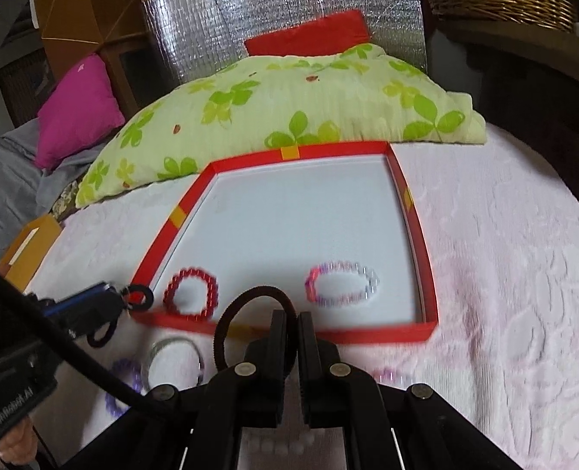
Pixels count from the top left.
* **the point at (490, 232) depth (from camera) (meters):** 0.222
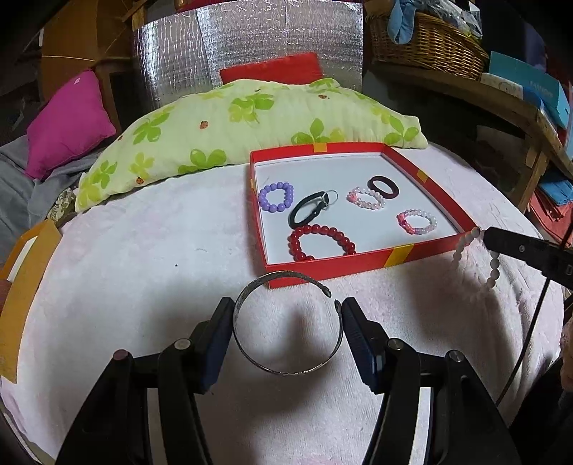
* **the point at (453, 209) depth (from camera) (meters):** 0.240
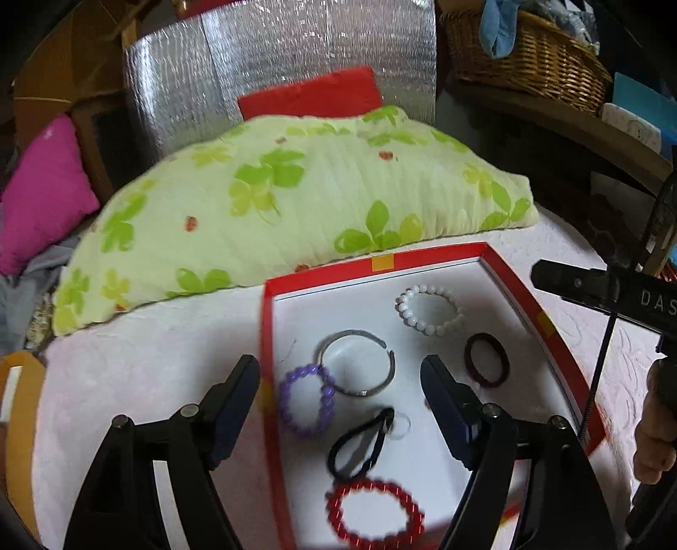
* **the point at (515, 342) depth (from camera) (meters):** 0.211
